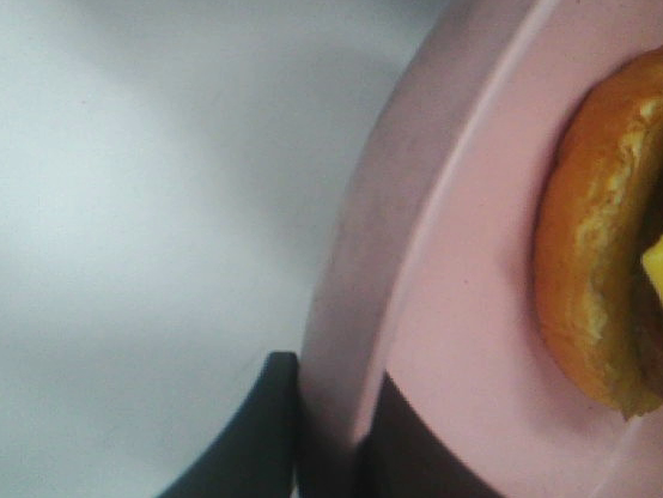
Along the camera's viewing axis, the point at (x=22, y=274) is 8 in out.
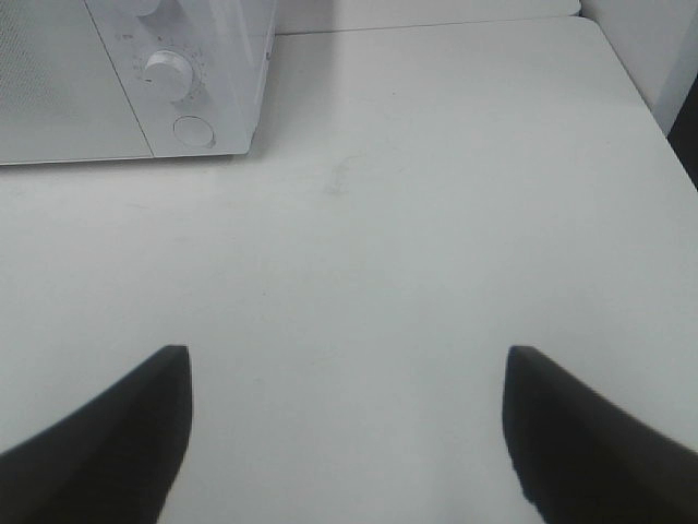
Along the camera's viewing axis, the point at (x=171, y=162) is 21 in out.
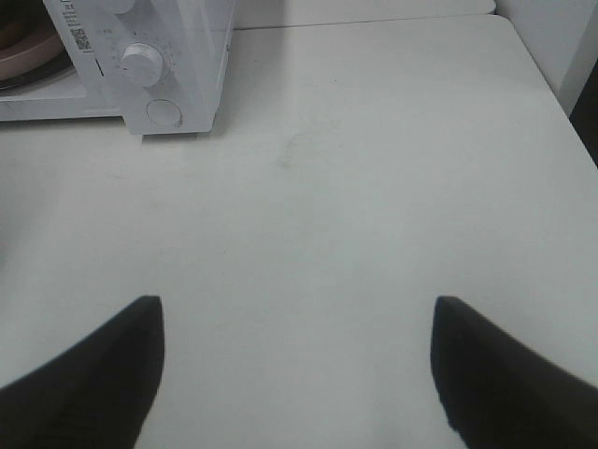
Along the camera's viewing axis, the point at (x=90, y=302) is 16 in out.
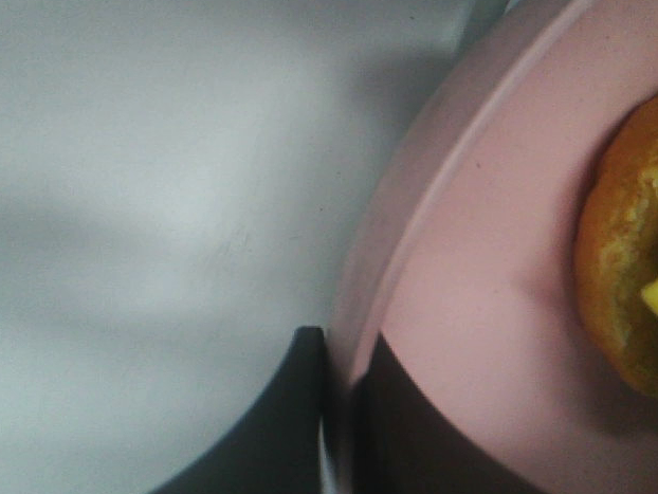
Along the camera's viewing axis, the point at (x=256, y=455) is 3 in out.
